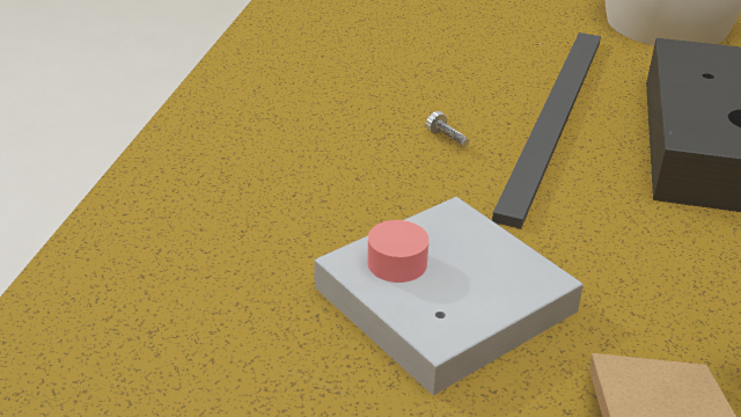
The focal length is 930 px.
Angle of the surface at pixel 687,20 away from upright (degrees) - 9 degrees
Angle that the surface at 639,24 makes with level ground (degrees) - 77 degrees
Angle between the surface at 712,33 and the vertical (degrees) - 13 degrees
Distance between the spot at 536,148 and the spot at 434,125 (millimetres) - 56 mm
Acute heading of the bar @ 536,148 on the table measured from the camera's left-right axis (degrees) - 69 degrees
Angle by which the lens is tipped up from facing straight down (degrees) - 55 degrees
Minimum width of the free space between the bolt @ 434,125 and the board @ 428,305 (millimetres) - 63 mm
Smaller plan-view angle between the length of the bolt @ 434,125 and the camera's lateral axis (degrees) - 56 degrees
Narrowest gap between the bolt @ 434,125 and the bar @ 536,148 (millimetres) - 28 mm
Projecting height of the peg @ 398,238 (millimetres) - 13 mm
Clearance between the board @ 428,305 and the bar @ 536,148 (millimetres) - 15 mm
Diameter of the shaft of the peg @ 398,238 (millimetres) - 25 mm
